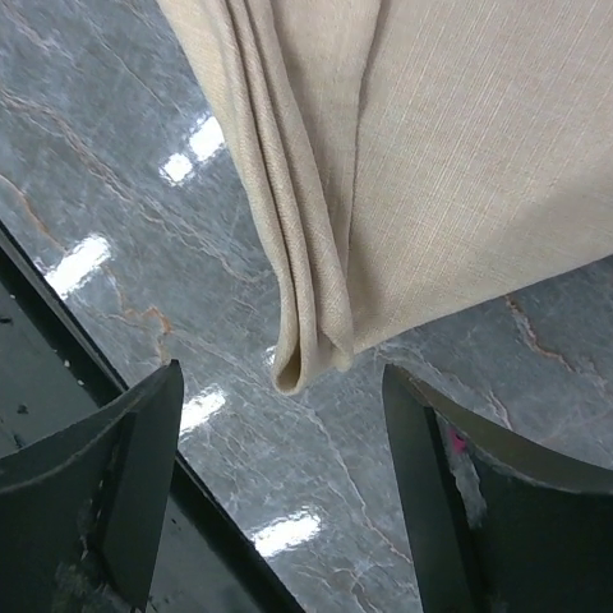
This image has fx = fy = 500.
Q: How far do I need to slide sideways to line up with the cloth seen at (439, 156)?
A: right 5.3cm
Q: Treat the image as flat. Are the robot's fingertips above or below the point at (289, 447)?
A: above
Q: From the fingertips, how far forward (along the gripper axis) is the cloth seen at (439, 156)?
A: 6.7cm
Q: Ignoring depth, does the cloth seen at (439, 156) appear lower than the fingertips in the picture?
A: no
